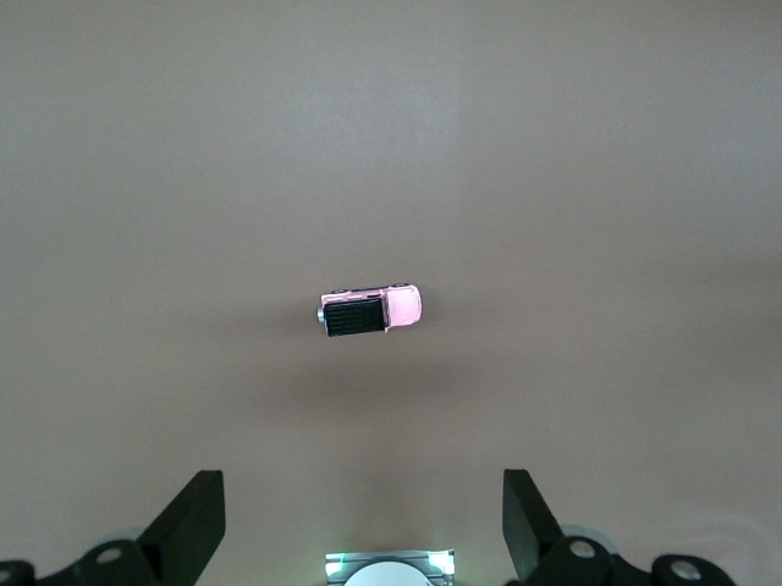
| fingertip line-up move for the car | Left 47 millimetres, up 9 millimetres. |
| the car camera distance | 581 millimetres. |
